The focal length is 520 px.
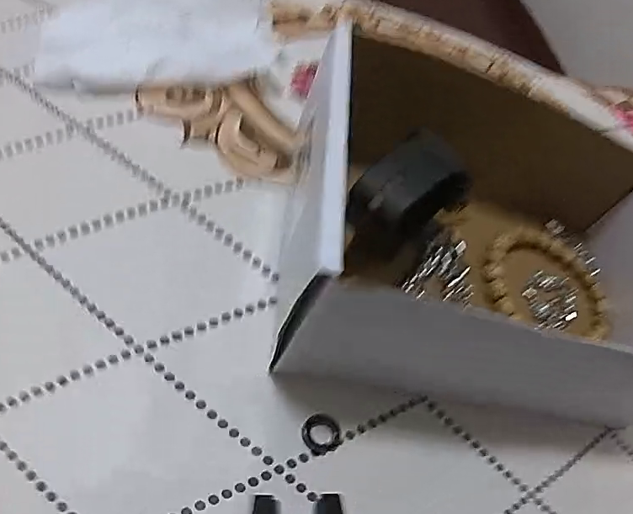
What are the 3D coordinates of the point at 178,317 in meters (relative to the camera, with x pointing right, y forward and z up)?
(-0.049, 0.178, -0.021)

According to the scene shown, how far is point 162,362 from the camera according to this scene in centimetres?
16.8

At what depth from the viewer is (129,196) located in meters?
0.20

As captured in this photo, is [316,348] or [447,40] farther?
[447,40]

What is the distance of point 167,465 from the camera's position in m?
0.15

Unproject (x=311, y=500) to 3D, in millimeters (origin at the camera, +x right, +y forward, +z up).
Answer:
(-1, 156, -79)

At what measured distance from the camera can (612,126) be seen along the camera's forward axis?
37.1 centimetres

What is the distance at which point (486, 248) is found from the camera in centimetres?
23.8

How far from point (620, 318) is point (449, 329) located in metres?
0.15

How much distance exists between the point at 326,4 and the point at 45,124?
20.6 centimetres

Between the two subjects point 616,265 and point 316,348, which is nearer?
point 316,348

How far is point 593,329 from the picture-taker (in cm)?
23.1

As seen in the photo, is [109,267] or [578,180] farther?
[578,180]

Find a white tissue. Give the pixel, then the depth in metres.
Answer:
(160, 27), 0.256 metres

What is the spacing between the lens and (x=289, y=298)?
15.6 centimetres

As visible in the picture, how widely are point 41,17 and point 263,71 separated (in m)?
0.14

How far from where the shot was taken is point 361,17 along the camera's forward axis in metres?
0.33

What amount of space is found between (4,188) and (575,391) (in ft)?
0.78
